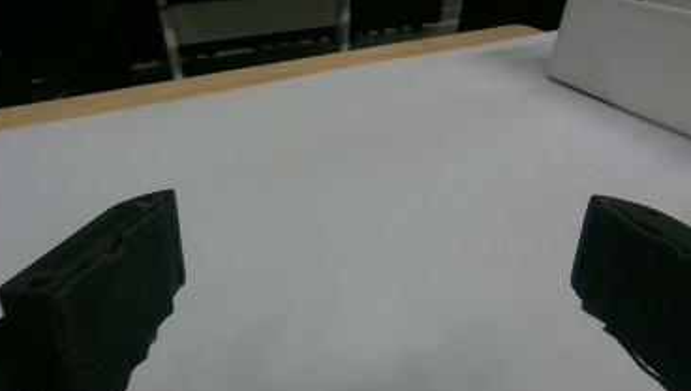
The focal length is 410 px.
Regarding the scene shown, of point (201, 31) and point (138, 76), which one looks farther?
point (138, 76)

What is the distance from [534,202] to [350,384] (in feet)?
0.601

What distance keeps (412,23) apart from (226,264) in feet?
8.711

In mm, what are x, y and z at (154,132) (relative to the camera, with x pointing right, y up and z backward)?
(-160, 53, -338)

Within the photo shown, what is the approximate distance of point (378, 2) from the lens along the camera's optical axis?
7.849ft

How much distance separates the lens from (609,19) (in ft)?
1.254

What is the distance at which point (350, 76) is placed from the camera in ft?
1.455

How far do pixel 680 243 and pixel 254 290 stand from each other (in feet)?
0.611

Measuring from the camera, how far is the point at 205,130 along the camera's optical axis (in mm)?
343

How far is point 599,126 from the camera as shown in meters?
0.374

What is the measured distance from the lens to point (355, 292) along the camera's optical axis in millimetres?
217

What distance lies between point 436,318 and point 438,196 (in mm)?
101

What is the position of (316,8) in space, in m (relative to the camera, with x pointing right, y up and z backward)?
(-0.130, 0.830, -1.801)

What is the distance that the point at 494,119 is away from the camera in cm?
37.7

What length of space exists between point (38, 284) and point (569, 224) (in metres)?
0.281

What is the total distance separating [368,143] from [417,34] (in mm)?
2472

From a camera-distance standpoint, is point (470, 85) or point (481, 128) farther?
point (470, 85)

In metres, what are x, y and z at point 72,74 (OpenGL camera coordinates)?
(-1.102, 0.489, -1.614)

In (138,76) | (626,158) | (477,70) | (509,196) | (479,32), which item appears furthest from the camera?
(138,76)

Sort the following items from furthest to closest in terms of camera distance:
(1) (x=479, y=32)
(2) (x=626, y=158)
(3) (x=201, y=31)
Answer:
(3) (x=201, y=31) → (1) (x=479, y=32) → (2) (x=626, y=158)

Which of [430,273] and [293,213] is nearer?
[430,273]

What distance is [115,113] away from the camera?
360 millimetres

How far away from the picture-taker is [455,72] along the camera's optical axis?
464 millimetres
